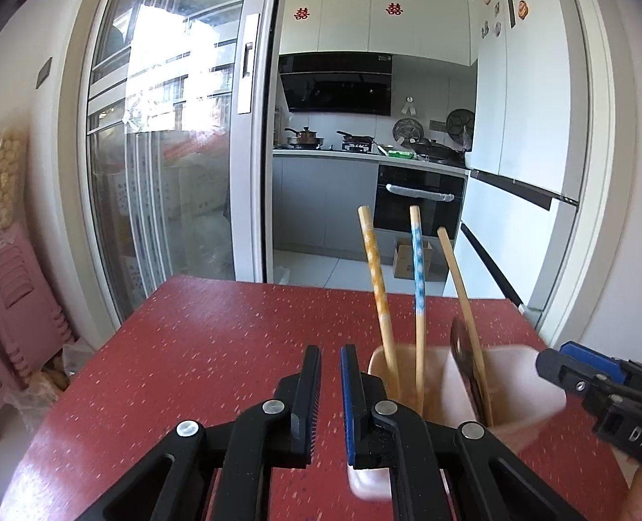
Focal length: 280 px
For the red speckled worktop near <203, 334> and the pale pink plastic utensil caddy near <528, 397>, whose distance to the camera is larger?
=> The red speckled worktop is the farther one.
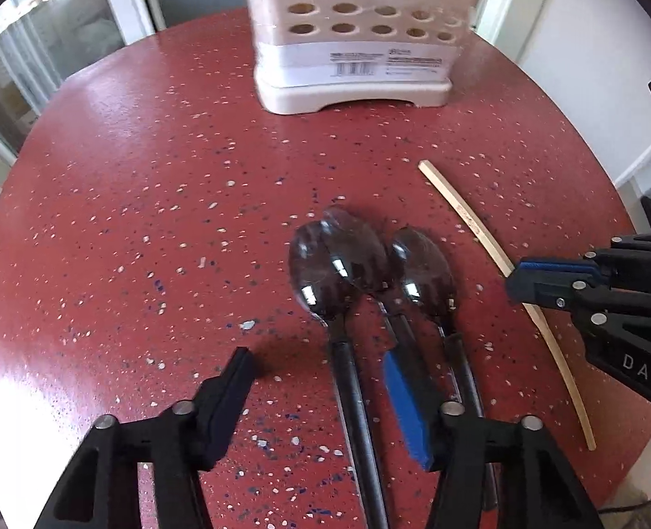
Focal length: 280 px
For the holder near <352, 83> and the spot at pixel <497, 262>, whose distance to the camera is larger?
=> The holder near <352, 83> is the farther one.
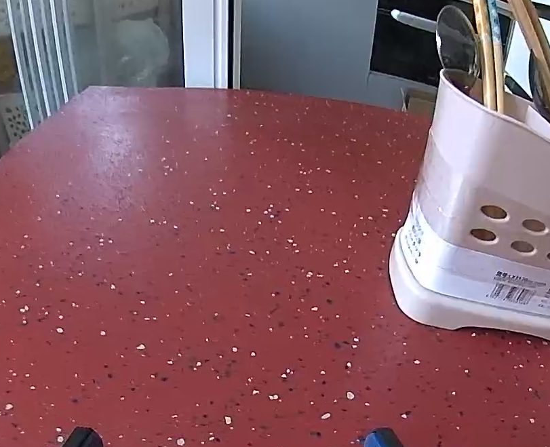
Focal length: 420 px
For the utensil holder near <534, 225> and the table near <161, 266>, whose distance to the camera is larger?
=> The table is the farther one.
